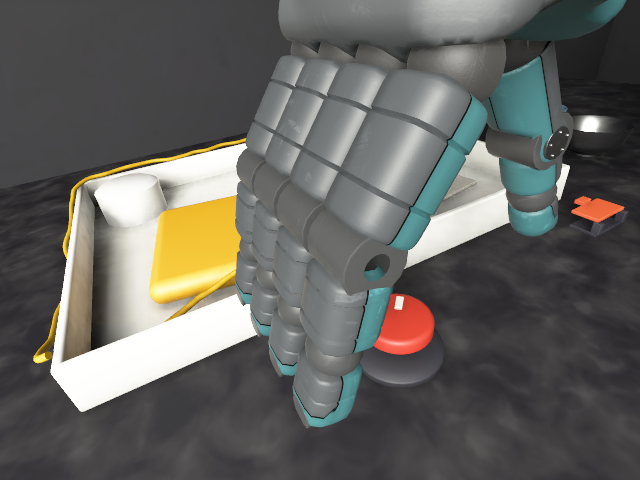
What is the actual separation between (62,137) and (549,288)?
39.03 inches

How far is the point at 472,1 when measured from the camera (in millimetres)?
85

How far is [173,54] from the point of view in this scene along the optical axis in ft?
2.818

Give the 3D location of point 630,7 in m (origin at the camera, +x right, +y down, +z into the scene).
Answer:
(1.311, -0.981, 1.509)

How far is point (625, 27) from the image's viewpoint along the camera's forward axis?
1.544 metres

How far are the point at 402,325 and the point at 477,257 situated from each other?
17.4 cm

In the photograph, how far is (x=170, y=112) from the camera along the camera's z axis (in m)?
0.911

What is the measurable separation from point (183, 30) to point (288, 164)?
89.8 cm

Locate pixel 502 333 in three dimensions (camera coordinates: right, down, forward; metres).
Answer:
(0.155, 0.079, 0.304)

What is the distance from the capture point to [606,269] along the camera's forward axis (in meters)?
0.359

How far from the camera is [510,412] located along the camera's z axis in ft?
0.808

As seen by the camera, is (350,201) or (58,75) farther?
(58,75)

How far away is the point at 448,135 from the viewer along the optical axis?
0.321ft

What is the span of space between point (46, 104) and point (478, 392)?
0.982 metres

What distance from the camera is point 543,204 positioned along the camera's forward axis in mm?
223

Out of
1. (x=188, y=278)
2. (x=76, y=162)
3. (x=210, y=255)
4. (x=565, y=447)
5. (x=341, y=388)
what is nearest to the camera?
(x=341, y=388)

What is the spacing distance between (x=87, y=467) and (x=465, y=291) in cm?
33.5

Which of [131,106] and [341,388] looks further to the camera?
[131,106]

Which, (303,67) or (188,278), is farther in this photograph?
(188,278)

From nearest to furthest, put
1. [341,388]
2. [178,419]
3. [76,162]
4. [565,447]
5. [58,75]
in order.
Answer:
[341,388], [565,447], [178,419], [58,75], [76,162]

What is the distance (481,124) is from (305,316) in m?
0.085

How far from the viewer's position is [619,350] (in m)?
0.279

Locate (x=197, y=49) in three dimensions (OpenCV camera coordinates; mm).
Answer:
(-301, -468, 878)
